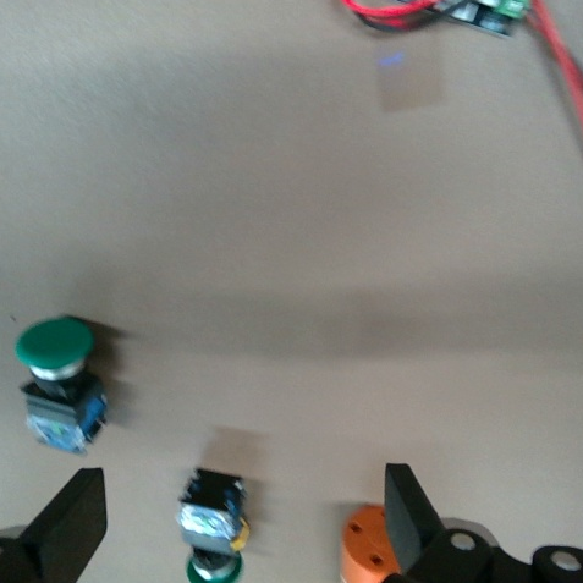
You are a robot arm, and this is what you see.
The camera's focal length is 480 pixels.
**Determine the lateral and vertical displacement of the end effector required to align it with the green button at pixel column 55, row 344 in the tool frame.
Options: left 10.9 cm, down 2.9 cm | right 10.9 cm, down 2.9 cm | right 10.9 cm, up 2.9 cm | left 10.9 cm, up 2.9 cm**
left 10.9 cm, up 2.9 cm

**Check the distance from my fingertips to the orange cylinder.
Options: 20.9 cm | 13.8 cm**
13.8 cm

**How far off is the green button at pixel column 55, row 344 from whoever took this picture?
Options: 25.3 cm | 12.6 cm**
25.3 cm

